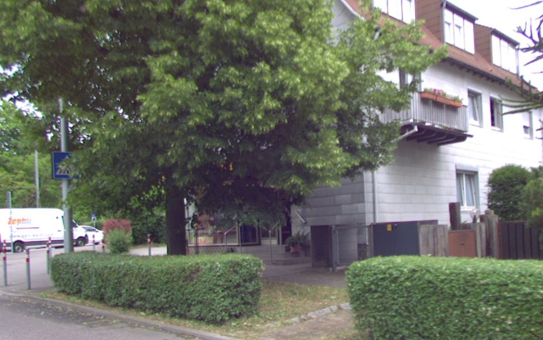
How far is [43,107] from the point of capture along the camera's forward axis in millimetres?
13492

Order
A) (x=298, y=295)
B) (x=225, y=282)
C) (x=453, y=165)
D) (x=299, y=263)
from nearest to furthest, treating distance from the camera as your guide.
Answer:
(x=225, y=282)
(x=298, y=295)
(x=299, y=263)
(x=453, y=165)

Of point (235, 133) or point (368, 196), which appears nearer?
point (235, 133)

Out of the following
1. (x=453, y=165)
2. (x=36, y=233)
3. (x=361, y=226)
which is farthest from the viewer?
(x=36, y=233)

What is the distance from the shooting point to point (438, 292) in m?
4.93

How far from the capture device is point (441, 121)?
15.7m

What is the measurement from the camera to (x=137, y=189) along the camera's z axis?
991 centimetres

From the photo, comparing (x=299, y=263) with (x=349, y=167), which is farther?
(x=299, y=263)

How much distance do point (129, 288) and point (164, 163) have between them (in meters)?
2.17

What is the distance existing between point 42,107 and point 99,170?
19.1 feet

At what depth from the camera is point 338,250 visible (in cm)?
1362

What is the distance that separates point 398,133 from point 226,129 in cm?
475

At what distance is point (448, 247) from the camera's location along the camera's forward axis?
1113cm

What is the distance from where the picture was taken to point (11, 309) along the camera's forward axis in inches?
397

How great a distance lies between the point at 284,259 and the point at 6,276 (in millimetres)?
8761

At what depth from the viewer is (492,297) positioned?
14.9ft

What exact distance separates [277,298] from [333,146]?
2722 mm

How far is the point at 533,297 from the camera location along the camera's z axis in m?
4.34

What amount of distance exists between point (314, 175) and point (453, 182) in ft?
35.8

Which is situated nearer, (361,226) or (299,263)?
(361,226)

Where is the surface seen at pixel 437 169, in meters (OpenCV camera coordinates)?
(5.57, -0.03, 17.34)

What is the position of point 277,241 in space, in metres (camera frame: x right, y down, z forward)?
(0.21, 2.34, 17.42)

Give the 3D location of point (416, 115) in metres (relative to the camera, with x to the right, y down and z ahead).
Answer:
(4.12, -1.50, 14.79)
